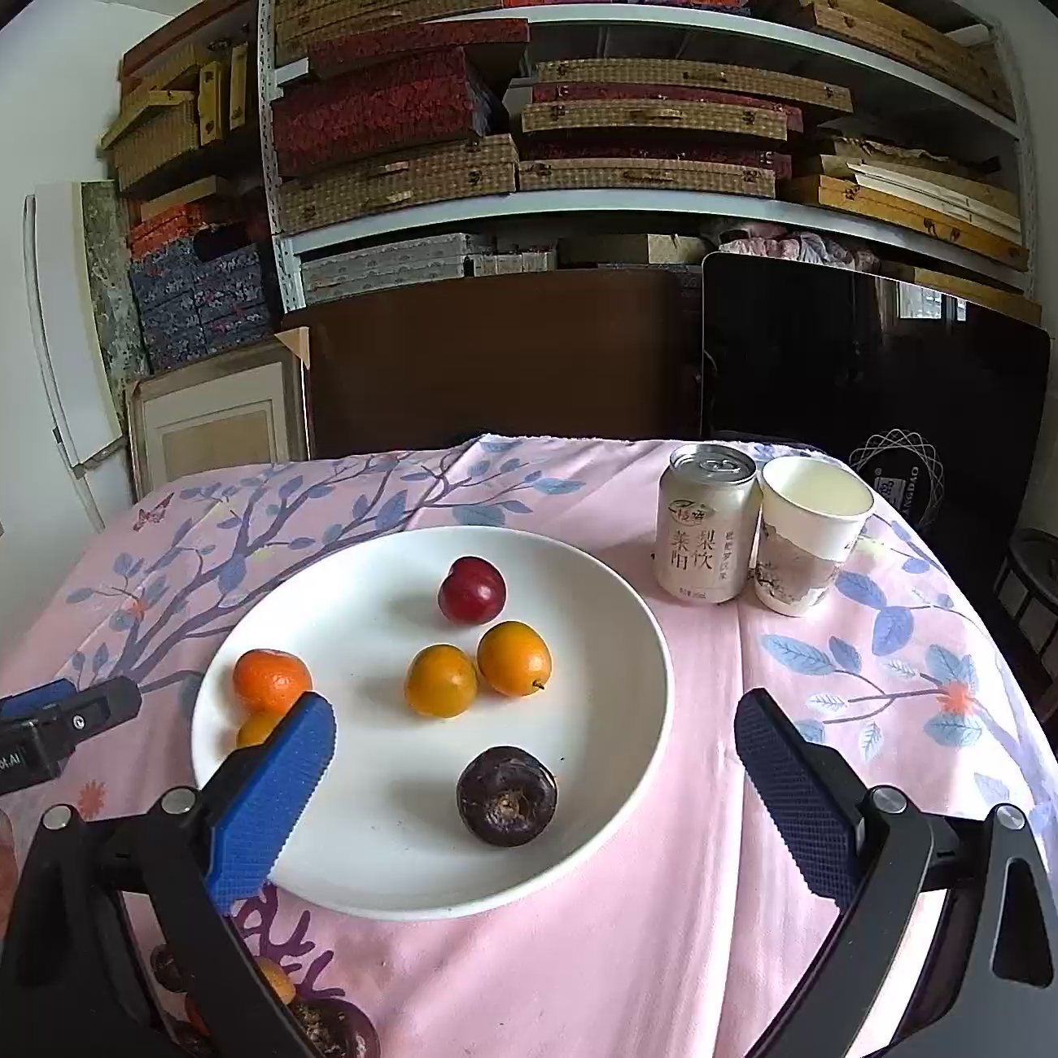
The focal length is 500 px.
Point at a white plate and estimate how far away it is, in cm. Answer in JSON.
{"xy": [381, 842], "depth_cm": 19.1}
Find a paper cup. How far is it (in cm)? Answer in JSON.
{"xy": [797, 545], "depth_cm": 25.9}
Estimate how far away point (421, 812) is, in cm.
20.5
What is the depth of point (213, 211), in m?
0.973
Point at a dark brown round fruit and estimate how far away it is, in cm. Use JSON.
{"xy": [503, 788], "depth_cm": 18.5}
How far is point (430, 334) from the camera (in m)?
0.974
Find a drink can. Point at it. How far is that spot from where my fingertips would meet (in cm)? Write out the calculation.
Where the fingertips would meet: pixel (540, 693), depth ≈ 12.9 cm
Drink can: pixel (706, 516), depth ≈ 27.4 cm
Forward = object depth - fingertip depth = 27.4 - 12.9 = 14.5 cm
Right of the fingertips ≈ 9.6 cm
Down from the fingertips ≈ -5.8 cm
Distance = √(forward² + right² + down²) = √(14.5² + 9.6² + (-5.8)²) = 18.3 cm
